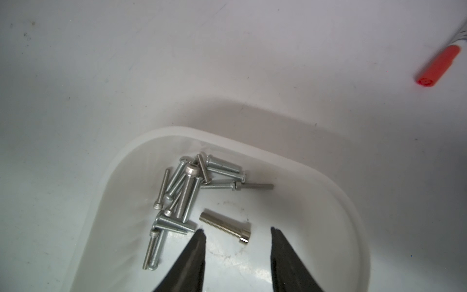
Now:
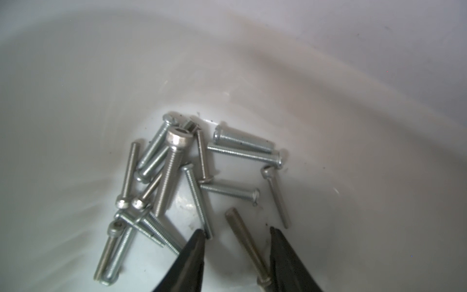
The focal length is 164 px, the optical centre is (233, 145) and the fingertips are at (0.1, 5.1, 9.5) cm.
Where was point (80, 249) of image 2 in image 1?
[133, 250]
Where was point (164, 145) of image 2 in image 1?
[182, 173]
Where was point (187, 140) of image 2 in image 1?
[196, 171]
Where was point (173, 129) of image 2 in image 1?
[188, 165]
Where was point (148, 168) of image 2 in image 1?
[173, 190]
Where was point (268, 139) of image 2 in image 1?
[237, 164]
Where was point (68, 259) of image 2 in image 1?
[128, 256]
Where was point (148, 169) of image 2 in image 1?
[173, 190]
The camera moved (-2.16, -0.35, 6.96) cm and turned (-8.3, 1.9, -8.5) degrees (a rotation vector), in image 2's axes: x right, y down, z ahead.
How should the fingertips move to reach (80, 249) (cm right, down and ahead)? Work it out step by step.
Same point in image 1: (133, 250)
Lens distortion: small, but non-square pixels can throw off triangulation
Depth ≈ 10.2 cm
Right of the camera ≈ -9.6 cm
Down from the camera ≈ 6.1 cm
From the fingertips = (right, down, depth) - fingertips = (-9.6, 6.1, 10.2) - (0.1, 5.1, 9.5) = (-9.7, 1.0, 0.7) cm
Between the fingers? no
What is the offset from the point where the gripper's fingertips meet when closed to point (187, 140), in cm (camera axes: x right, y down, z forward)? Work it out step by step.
Same point in image 1: (196, 171)
Lens distortion: small
With the camera's turn undone = (196, 171) rotated by (8.3, -1.9, 8.5) degrees = (189, 141)
Shift in x = 189 - 187 = 2 px, too small to triangulate
Depth ≈ 9.0 cm
Right of the camera = (x - centre x) * depth / focal length = (187 - 233) * 9.0 / 164 = -2.5 cm
Down from the camera = (y - centre y) * depth / focal length = (140 - 145) * 9.0 / 164 = -0.3 cm
From the fingertips = (right, down, depth) - fingertips = (-2.5, -0.3, 9.0) - (0.1, 5.1, 9.5) = (-2.6, -5.4, -0.5) cm
Between the fingers? no
